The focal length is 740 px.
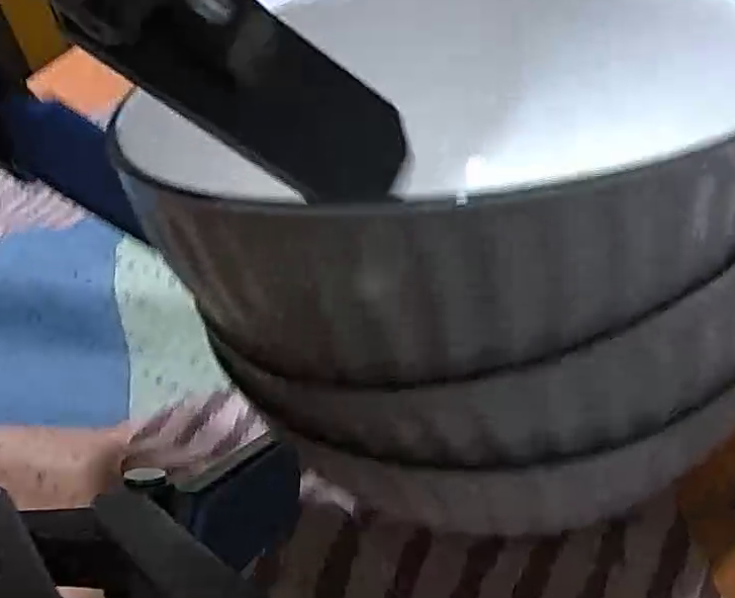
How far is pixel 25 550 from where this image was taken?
77mm

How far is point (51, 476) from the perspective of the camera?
195mm

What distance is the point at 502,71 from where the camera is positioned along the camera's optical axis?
0.522ft

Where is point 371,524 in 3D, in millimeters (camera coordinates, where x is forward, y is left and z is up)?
(165, 0, -50)

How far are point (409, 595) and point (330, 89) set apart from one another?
10.3 centimetres

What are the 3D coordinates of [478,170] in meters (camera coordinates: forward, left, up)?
(0.162, -0.024, 0.028)

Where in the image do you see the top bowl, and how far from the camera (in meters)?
(529, 135), 0.160 meters

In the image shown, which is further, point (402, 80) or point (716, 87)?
point (402, 80)

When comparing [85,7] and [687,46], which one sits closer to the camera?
[85,7]

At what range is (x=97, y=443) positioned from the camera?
0.660 ft

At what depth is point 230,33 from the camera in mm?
98

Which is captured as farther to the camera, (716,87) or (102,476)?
(102,476)

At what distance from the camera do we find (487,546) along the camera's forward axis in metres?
0.155

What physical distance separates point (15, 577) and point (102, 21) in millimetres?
65

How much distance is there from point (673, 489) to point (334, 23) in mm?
125

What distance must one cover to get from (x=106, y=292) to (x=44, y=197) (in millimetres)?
97

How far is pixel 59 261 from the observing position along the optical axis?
0.277 metres

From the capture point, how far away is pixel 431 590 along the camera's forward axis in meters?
0.151
